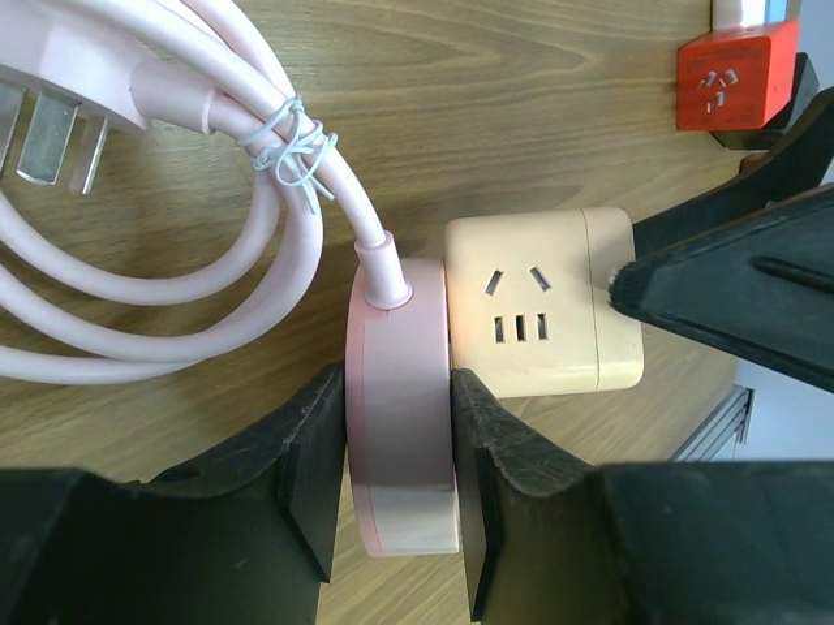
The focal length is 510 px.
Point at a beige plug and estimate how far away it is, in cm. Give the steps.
Pixel: (537, 328)
Endpoints: (535, 213), (550, 394)
Apparent span = √((550 - 535)² + (394 - 213)²) = 182 px
Actual span ≈ 5.3 cm
Distance = focal length × actual span / apparent span = 510 × 5.3 / 182 = 14.9 cm
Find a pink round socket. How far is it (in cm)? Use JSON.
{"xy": [398, 409], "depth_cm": 13.3}
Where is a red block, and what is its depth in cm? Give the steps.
Pixel: (734, 72)
Endpoints: (678, 76), (791, 76)
Apparent span = 791 - 678 = 113 px
Actual span ≈ 7.5 cm
Distance = focal length × actual span / apparent span = 510 × 7.5 / 113 = 33.8 cm
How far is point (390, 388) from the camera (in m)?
0.133
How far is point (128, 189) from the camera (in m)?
0.148
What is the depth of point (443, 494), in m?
0.135
